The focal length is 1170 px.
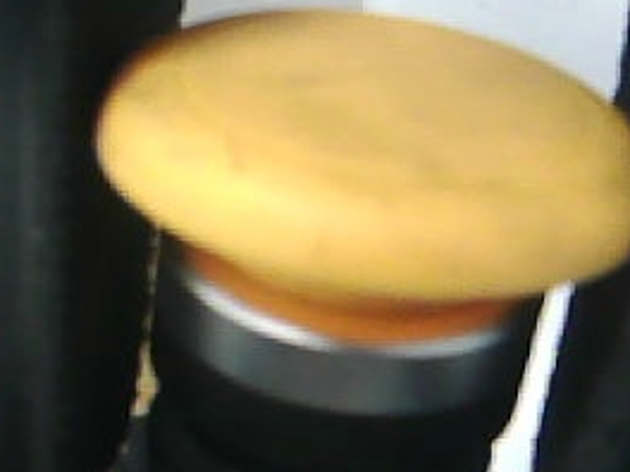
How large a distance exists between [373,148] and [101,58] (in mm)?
17

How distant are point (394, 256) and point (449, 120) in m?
0.010

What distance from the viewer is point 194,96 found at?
0.226 feet

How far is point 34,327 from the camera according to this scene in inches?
2.94

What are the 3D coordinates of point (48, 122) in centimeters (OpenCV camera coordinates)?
(-1.5, -0.6, 6.7)

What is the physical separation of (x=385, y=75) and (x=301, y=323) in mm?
16

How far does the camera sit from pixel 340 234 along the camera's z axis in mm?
65

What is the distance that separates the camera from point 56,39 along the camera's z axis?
6.5cm

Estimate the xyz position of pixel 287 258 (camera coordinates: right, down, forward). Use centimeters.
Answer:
(-0.2, 0.1, 6.7)

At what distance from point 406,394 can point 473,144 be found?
1.8cm

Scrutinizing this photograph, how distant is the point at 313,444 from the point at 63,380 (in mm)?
18

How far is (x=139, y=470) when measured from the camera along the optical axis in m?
0.094

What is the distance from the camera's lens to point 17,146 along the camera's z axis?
6.8 cm

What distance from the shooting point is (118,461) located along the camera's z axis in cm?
9.4

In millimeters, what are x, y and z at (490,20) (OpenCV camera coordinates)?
(66, -82, 466)

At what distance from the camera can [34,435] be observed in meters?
0.080

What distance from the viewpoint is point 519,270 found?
0.069 m
